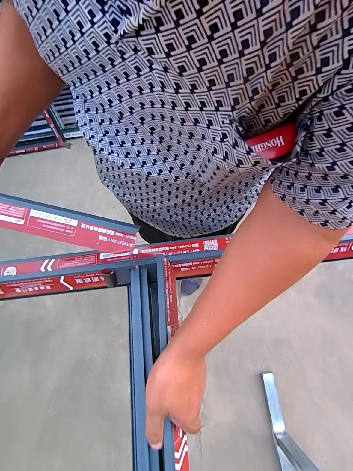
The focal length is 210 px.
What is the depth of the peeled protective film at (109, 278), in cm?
40.2
